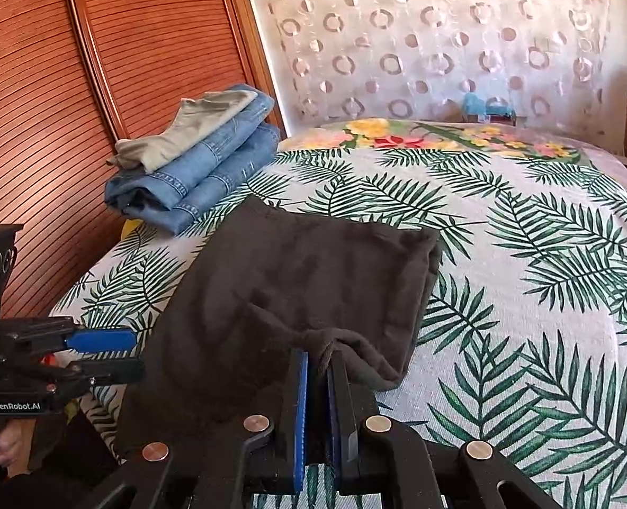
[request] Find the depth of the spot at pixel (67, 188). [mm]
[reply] 678 millimetres
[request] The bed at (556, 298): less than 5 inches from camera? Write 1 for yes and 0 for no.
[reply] 0
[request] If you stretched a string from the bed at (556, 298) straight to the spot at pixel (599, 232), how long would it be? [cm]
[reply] 12.2 centimetres
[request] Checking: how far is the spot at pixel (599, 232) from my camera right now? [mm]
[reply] 239 millimetres
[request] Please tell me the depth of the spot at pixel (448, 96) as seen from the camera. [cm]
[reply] 174.5 centimetres
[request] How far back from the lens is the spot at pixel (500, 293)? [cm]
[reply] 21.9 centimetres
